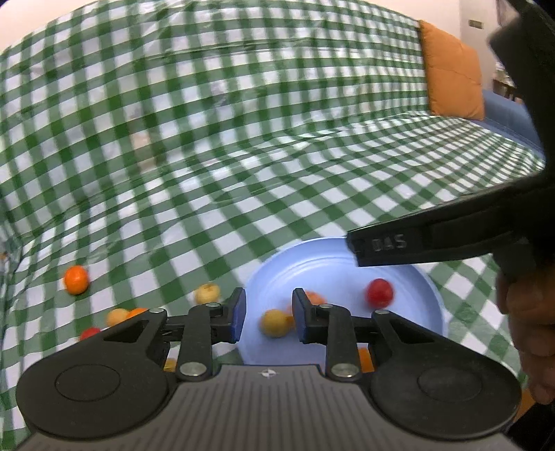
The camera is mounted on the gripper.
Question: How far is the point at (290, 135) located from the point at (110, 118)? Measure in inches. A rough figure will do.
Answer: 16 in

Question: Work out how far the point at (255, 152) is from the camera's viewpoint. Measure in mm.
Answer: 523 mm

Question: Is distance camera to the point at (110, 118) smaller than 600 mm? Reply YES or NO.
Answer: YES

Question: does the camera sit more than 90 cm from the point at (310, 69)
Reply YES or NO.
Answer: NO

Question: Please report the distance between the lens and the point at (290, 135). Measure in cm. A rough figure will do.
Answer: 59 cm

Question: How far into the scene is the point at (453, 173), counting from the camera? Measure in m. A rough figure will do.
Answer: 0.46 m

